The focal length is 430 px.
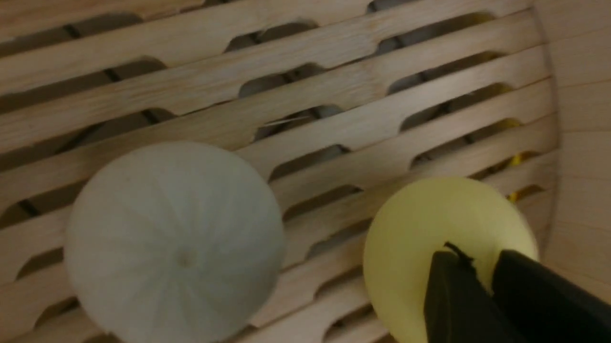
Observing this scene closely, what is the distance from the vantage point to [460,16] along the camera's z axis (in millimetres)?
166

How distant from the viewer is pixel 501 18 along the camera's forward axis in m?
0.165

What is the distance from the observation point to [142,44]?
0.127m

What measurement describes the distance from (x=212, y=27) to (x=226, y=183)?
5.8 centimetres

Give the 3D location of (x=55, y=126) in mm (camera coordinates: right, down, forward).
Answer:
(-69, -14, 119)

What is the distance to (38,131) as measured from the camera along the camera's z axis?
117 mm

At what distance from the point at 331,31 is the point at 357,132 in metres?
0.035

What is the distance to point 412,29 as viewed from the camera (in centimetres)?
15.6

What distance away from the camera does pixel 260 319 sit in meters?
0.137

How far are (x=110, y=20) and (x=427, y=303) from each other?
12.0 centimetres

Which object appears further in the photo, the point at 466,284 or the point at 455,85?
the point at 455,85

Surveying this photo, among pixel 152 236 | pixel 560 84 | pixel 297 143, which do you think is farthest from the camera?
pixel 560 84

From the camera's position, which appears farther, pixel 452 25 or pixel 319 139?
pixel 452 25

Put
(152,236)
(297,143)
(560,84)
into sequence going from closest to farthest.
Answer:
(152,236) → (297,143) → (560,84)

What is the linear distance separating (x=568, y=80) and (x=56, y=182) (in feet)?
0.569

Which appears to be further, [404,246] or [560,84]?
[560,84]

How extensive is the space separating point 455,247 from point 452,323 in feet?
0.092

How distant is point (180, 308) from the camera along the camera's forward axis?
0.324 feet

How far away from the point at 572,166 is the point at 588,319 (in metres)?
0.094

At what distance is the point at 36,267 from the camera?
4.71 inches

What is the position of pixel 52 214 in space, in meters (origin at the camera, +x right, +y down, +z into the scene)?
(-0.070, 0.010, 0.119)

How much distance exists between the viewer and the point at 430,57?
157 mm

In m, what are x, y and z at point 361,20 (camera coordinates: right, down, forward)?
(0.018, -0.054, 0.149)
